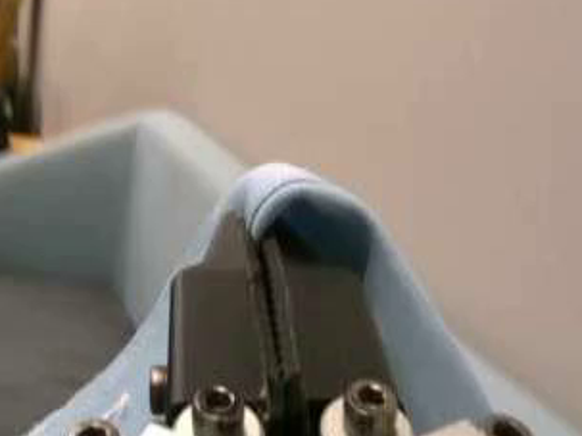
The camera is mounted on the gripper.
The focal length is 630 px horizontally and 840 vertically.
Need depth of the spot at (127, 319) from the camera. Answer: 1.43 m
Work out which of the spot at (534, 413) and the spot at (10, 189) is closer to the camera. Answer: the spot at (534, 413)
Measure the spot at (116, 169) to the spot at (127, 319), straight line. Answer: 0.29 m
